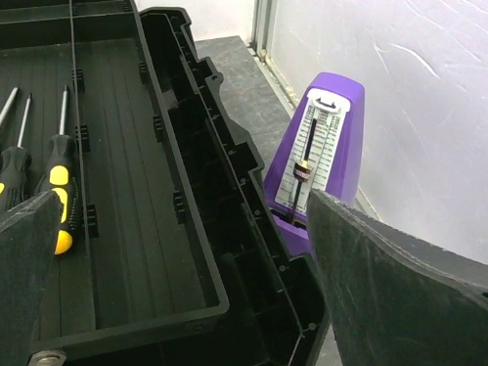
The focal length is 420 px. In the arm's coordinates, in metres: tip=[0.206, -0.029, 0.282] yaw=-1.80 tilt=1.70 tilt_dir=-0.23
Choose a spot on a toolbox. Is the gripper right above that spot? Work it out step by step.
Toolbox: at (180, 289)
Spot straight below the gripper: (189, 309)
Offset right in the picture ≈ -0.005 m
Offset up in the picture ≈ 0.011 m
Picture right, in the arm's axes = (cos(yaw), sin(yaw)) = (cos(-1.80), sin(-1.80)) = (-0.227, -0.974)
Picture up, in the arm's axes = (-sin(yaw), cos(yaw)) = (0.974, -0.227)
Move = offset right × picture right + offset up × picture up = -0.005 × (-0.227, -0.974) + 0.011 × (0.974, -0.227) = (0.012, 0.002) m
New position = tip + move = (0.206, -0.029) + (0.012, 0.002) = (0.218, -0.027) m
Length of the move = √(0.012² + 0.002²) = 0.012 m
Lined up (within 0.02 m)? 0.012 < 0.02, so yes
